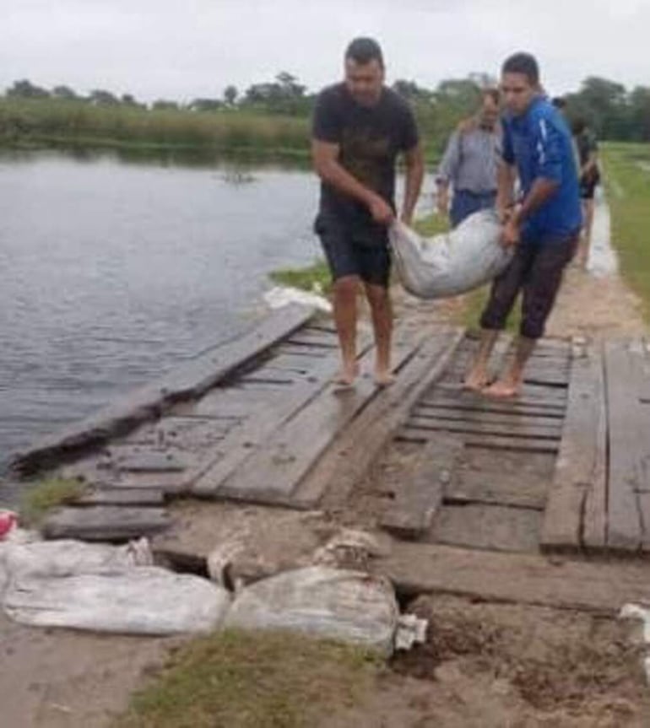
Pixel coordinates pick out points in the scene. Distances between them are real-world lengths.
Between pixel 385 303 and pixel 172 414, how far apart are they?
1.36 meters

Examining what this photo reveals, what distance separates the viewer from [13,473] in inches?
246

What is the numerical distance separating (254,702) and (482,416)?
352cm

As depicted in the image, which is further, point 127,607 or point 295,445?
point 295,445

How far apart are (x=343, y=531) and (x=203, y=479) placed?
84 centimetres

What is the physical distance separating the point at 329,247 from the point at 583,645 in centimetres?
348

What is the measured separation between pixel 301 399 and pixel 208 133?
167ft

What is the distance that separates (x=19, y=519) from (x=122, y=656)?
1350 millimetres

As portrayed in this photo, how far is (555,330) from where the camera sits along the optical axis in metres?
10.2

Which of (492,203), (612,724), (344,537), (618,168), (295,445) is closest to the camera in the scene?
(612,724)

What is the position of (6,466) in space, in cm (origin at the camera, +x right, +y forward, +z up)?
(-161, 646, -52)

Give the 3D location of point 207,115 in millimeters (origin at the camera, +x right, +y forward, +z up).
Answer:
(-5706, 62000, 12067)

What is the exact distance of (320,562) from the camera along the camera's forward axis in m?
4.39

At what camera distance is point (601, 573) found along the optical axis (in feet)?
14.5

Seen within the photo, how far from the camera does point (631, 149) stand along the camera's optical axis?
79000 millimetres

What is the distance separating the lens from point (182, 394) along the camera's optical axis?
7.32 m

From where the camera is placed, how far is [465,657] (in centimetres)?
388

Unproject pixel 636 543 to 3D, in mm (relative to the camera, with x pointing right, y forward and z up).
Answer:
(1126, 4617, -649)

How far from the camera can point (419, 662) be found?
3.88 m

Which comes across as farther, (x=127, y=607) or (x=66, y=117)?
(x=66, y=117)

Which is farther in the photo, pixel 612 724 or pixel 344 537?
pixel 344 537

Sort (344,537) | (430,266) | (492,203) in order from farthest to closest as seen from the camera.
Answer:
(492,203)
(430,266)
(344,537)

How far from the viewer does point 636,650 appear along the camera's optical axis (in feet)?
12.8
